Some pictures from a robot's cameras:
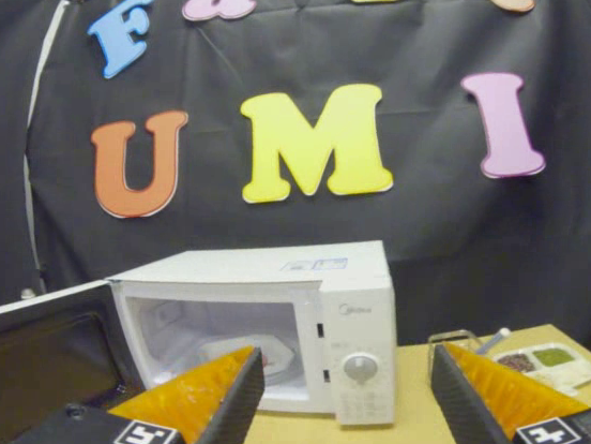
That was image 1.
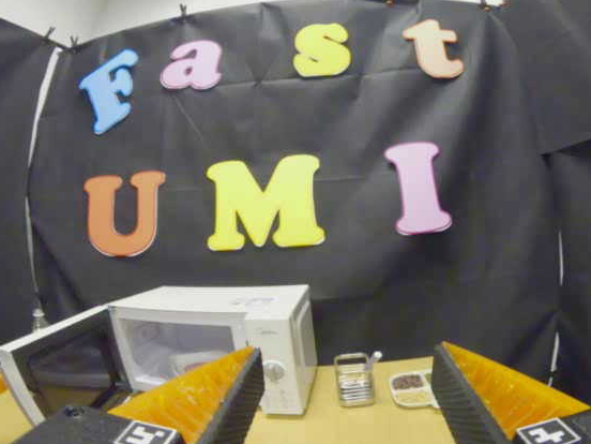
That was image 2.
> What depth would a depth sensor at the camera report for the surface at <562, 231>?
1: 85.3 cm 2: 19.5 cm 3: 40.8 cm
1
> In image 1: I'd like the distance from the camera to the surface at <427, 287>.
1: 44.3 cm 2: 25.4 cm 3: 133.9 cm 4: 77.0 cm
4
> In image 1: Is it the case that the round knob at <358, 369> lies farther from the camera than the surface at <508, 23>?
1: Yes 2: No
2
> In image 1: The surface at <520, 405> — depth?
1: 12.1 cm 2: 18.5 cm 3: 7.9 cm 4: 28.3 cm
3
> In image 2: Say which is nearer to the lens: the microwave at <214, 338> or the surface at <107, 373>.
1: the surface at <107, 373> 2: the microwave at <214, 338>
1
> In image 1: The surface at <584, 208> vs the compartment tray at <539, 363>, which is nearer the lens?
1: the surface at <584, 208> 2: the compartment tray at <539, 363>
2
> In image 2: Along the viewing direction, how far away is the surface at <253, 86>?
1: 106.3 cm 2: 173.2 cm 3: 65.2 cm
1
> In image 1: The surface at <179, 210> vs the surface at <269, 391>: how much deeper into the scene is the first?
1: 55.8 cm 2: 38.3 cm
2
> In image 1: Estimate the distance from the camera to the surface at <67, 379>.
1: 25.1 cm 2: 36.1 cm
2
